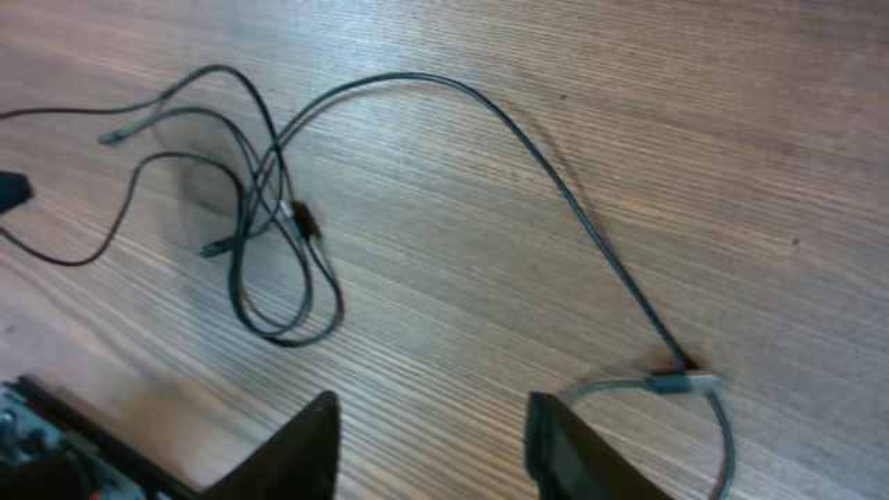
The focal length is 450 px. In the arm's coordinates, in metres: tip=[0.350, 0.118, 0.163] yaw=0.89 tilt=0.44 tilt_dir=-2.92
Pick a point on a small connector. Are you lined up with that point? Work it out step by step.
Small connector: at (699, 382)
Where the gripper would land: (547, 264)
Error right in the image ≈ 0.082 m
Error up in the image ≈ -0.056 m
Image right, in the arm's axes = (cos(yaw), sin(yaw)) = (cos(0.89), sin(0.89)) = (0.629, 0.777)
Image up, in the arm's axes = (-sin(yaw), cos(yaw)) = (-0.777, 0.629)
Move = error right × image right + error up × image up = 0.082 × (0.629, 0.777) + (-0.056) × (-0.777, 0.629) = (0.095, 0.028) m
New position = tip + move = (0.350, 0.118) + (0.095, 0.028) = (0.445, 0.146) m
Length of the move = √(0.095² + 0.028²) = 0.099 m
Lined up (within 0.02 m)? 0.099 ≥ 0.02, so no
